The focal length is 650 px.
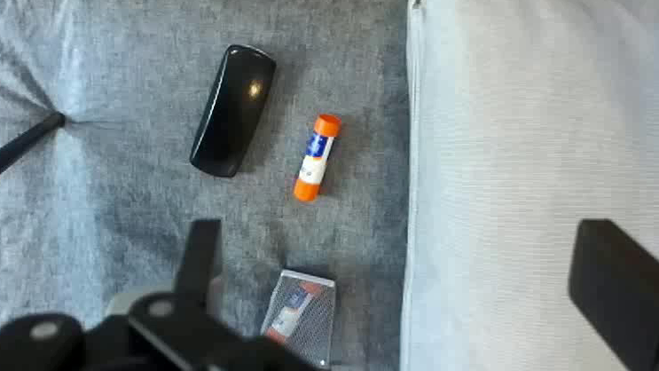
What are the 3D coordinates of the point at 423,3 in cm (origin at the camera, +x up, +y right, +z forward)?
(17.5, 8.9, 63.2)

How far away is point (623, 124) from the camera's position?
611 millimetres

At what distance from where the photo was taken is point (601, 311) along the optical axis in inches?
5.99

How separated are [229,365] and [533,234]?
559 millimetres

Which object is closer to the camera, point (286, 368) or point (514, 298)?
point (286, 368)

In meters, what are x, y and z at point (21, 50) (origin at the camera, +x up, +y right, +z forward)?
(0.168, -0.383, 0.778)

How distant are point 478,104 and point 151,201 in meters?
0.414

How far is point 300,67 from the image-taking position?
764 millimetres

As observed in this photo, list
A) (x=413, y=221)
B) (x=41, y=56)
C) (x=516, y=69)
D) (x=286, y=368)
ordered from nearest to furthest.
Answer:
(x=286, y=368), (x=516, y=69), (x=413, y=221), (x=41, y=56)

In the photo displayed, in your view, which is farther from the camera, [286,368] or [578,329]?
[578,329]

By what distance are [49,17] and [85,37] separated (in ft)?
0.184

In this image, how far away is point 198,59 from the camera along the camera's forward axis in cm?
76.2

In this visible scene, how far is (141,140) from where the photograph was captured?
2.568ft

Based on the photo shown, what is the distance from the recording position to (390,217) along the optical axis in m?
0.796

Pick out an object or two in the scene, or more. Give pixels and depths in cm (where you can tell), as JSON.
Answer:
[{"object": "mesh pouch", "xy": [321, 332]}, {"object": "glue stick", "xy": [316, 158], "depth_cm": 75.2}, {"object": "black case", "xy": [233, 110], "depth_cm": 75.6}]

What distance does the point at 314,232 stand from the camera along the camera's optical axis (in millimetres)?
804

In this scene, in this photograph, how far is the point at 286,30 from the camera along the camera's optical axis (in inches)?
29.90

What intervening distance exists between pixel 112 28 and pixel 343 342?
0.479 m
